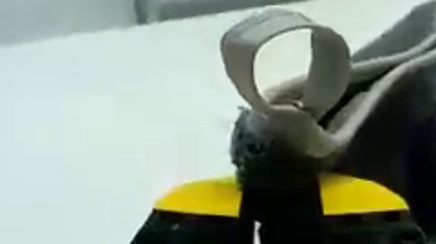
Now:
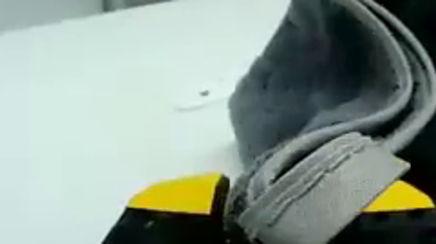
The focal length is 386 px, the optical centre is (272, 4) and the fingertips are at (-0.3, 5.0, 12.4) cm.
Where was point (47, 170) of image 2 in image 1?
[75, 176]
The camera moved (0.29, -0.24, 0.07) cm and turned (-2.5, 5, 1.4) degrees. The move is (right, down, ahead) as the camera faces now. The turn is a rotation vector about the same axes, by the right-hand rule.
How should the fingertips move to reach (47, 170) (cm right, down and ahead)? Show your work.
In image 1: (75, 176)
Lens distortion: too large to triangulate
Depth by eye ≈ 23.7 cm
Right of the camera ≈ -17.1 cm
Down from the camera ≈ 12.7 cm
Offset = (right, down, depth) - fingertips = (-17.1, 12.7, 23.7) - (-0.3, 5.0, 12.4) = (-16.8, 7.7, 11.3) cm
Would the fingertips close on that exact spot? no
